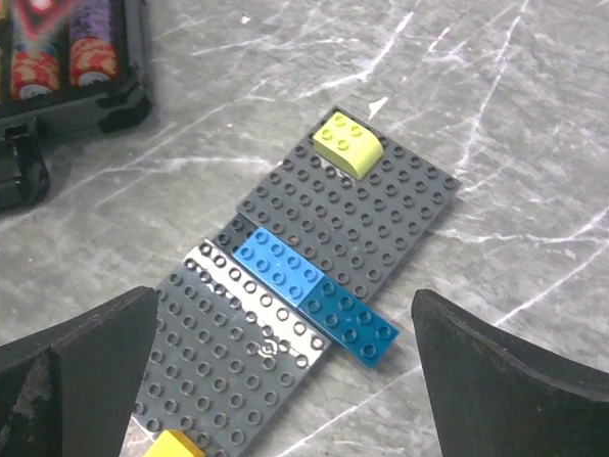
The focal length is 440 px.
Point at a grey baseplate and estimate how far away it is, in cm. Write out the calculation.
Position in the image: (353, 222)
Endpoints: (289, 154), (413, 243)
Size in pixels = √((413 − 289)² + (243 − 154)²) = 153 px
Physical size ≈ 12.5 cm
Depth = focal length × physical size ÷ size in pixels = 440 × 12.5 ÷ 153 = 35.9 cm
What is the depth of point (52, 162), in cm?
41.4
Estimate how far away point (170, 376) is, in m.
0.303
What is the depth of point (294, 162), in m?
0.367
